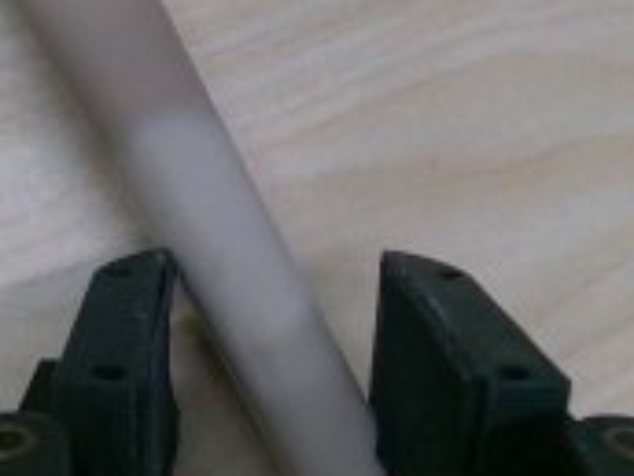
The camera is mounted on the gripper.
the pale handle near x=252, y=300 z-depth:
3.7 inches.
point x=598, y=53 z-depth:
5.6 inches.
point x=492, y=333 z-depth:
3.2 inches.
